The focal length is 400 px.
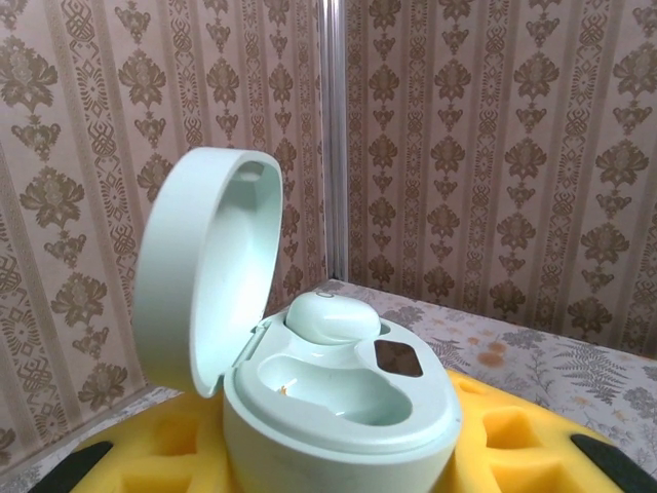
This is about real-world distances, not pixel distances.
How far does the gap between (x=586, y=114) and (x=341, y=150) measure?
18.38 inches

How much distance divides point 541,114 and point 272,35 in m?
0.489

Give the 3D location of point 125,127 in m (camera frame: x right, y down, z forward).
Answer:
(-0.277, -0.160, 0.534)

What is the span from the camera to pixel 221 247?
3.32 inches

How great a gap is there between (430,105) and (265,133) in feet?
1.053

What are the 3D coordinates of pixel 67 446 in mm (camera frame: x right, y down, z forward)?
(-329, 248, 492)

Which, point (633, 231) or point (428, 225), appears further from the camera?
point (428, 225)

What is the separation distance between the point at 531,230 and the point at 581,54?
292 mm

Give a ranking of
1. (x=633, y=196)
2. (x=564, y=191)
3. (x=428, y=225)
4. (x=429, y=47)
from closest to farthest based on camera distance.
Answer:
(x=633, y=196)
(x=564, y=191)
(x=429, y=47)
(x=428, y=225)

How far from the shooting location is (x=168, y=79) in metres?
0.572

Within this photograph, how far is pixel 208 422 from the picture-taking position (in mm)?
66

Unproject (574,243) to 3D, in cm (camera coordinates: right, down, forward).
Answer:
(42.3, -0.6, 69.3)

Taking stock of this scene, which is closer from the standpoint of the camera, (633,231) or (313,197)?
(633,231)

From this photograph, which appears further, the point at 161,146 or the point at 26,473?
the point at 161,146

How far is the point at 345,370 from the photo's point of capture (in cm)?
7.1

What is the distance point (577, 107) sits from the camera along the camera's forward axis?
636 mm

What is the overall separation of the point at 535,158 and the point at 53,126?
2.356 ft

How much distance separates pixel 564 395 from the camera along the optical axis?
0.550 meters

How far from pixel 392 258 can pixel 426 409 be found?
2.842ft

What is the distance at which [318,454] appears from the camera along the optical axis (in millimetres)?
50

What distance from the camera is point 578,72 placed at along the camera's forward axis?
62.3 centimetres

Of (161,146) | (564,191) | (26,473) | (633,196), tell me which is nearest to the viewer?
(26,473)

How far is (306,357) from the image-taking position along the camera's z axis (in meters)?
0.074
